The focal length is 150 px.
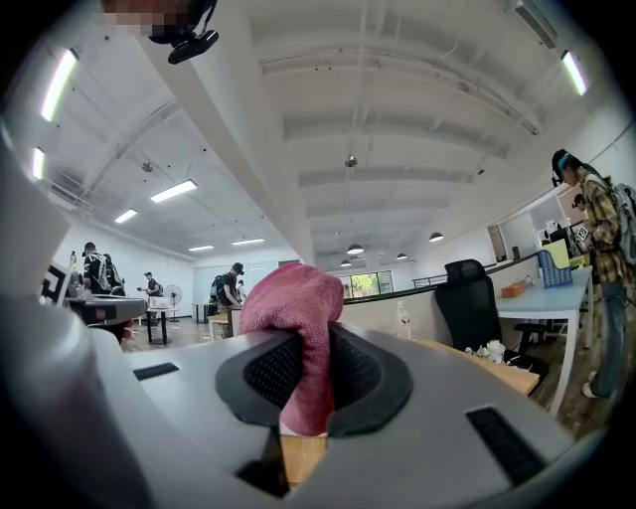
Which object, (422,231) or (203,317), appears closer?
(203,317)

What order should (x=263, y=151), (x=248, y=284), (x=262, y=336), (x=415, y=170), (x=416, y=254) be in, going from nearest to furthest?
(x=262, y=336), (x=263, y=151), (x=415, y=170), (x=248, y=284), (x=416, y=254)

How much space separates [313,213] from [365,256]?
346.8cm

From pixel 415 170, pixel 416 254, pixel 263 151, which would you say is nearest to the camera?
pixel 263 151

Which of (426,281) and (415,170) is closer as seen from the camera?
(415,170)

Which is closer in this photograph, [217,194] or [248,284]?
[217,194]

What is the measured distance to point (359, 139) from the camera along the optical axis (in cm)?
234.4

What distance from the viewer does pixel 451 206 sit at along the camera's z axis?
427.5 cm

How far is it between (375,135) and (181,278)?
25.026 feet

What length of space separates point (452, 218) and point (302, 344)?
6540 millimetres

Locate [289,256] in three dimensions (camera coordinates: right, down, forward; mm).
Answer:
(-1157, 231, 5709)

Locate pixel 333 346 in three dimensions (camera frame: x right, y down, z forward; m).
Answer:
(0.009, 0.065, 0.092)

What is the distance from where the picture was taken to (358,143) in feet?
8.019

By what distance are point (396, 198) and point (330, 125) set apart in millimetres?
3061

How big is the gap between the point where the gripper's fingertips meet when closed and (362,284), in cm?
680.9

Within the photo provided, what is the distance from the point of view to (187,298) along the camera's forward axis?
4708mm

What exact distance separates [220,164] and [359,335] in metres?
3.639

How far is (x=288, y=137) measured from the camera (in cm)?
215.1

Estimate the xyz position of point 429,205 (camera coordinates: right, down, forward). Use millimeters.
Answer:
(3931, -1633, 4537)

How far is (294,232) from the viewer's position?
3.016 metres

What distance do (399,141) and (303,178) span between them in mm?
2246

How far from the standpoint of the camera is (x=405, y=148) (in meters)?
2.553

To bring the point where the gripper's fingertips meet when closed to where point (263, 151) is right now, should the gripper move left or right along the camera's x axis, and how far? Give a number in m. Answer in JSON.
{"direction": "left", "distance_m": 0.627}

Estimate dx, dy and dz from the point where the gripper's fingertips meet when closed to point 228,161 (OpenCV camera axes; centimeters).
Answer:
(-75.7, -80.0, 92.3)

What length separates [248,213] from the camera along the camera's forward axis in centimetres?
432.7

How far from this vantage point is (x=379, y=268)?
258.78 inches

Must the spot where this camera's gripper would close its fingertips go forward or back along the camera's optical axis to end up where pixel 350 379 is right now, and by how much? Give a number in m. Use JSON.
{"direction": "back", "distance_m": 0.036}
